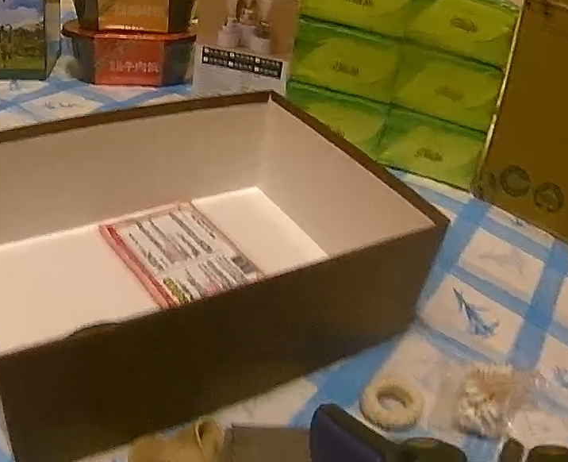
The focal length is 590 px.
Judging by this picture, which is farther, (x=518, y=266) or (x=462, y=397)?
(x=518, y=266)

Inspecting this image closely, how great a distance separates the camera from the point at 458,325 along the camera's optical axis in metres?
0.53

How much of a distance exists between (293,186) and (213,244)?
10.6cm

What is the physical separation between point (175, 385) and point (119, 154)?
0.25 meters

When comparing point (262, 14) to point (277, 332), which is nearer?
point (277, 332)

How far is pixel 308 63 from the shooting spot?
0.71 m

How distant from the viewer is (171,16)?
784 millimetres

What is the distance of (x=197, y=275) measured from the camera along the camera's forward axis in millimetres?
511

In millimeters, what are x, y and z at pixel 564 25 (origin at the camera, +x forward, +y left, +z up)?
(586, -325, 228)

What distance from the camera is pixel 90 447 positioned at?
13.36 inches

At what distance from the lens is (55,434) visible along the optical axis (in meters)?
0.31

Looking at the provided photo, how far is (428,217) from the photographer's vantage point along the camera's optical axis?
1.506 feet

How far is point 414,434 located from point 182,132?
1.106ft

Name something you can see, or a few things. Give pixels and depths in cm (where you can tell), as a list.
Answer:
- cream ring [391,402]
- open dark brown box [213,344]: 34.9 cm
- red printed packet [178,252]: 53.4 cm

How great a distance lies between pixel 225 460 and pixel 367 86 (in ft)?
1.68

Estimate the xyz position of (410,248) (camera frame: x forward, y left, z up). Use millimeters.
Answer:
(429, -93, -12)

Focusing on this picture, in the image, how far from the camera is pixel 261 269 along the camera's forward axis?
21.15 inches

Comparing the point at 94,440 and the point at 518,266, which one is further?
the point at 518,266
